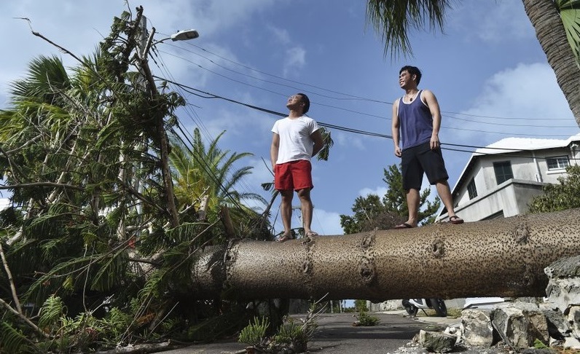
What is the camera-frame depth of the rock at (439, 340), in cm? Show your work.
Opposite edges: (418, 339), (455, 344)
True size across the line of sight ≈ 24.6 cm
Size in the image = √((455 - 418)² + (344 - 339)²) = 37 px
Focal length ≈ 450 px
Distance from the camera = focal length · true size / size in the image = 450 · 24.6 / 37 = 299.2 cm
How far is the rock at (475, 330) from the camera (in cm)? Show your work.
Opposite edges: (476, 309), (476, 346)
True size across the line of sight ≈ 25.7 cm
Size in the image = 346 - 309 = 37 px
Distance from the camera = focal length · true size / size in the image = 450 · 25.7 / 37 = 312.6 cm
